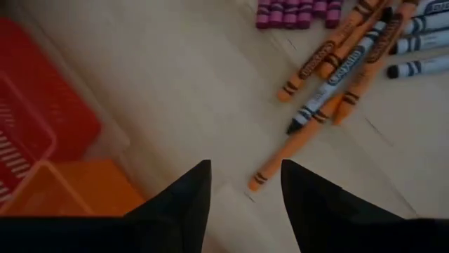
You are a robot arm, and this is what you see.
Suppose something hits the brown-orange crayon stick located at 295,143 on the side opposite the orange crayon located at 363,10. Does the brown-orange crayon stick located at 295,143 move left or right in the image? right
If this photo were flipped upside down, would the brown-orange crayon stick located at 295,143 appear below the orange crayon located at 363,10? no
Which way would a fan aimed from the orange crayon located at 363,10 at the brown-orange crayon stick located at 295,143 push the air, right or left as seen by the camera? left
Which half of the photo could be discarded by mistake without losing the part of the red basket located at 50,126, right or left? right
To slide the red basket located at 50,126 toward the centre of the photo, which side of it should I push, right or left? left
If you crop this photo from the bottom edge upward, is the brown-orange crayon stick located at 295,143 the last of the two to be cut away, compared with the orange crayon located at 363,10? no
